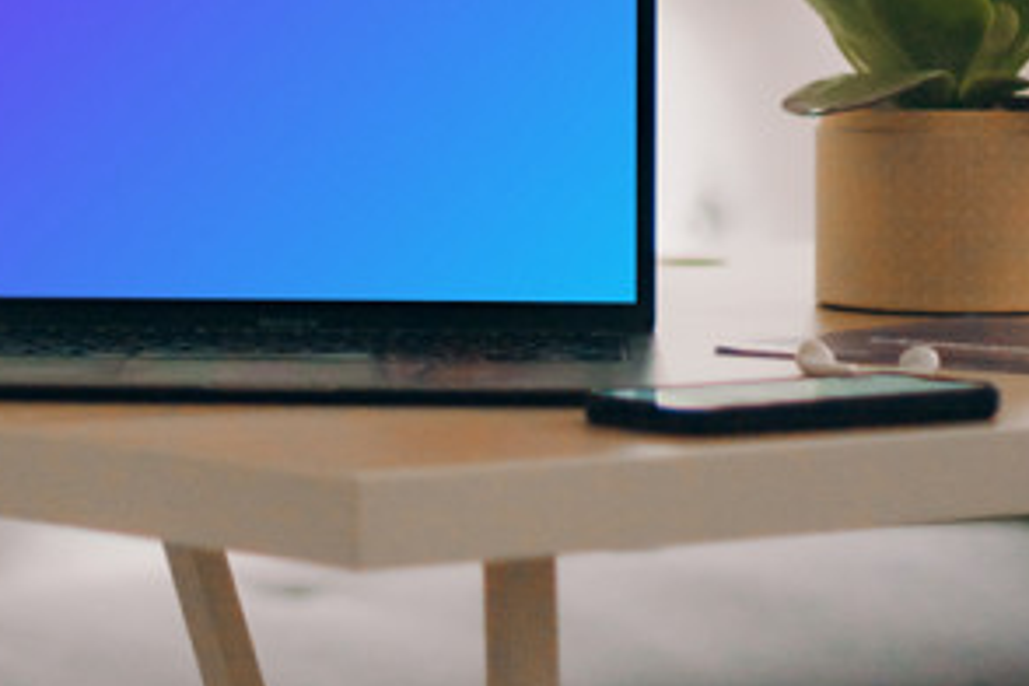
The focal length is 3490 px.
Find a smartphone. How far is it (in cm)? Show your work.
Pixel: (792, 404)
Edges: (589, 411), (999, 397)
Size in pixels = √((999 - 589)² + (411 - 397)²) = 410 px
True size ≈ 14.2 cm
Depth = focal length × true size / size in pixels = 3490 × 14.2 / 410 = 120.9 cm
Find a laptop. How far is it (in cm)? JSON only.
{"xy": [292, 124], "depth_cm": 158.9}
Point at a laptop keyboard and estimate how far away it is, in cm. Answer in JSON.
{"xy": [302, 341], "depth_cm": 149.3}
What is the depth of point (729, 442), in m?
1.185
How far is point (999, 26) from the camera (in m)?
1.749
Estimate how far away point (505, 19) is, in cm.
158.4
